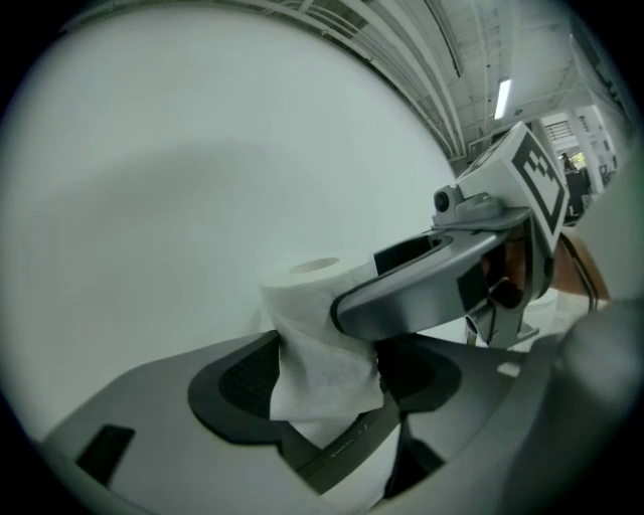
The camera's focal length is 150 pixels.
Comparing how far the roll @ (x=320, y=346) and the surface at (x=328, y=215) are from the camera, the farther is the surface at (x=328, y=215).
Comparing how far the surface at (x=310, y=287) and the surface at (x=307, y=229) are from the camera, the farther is the surface at (x=307, y=229).
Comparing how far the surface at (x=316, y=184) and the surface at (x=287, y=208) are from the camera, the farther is the surface at (x=316, y=184).
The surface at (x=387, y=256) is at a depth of 14.5 centimeters.
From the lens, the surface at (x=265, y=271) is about 14.6 centimeters away.
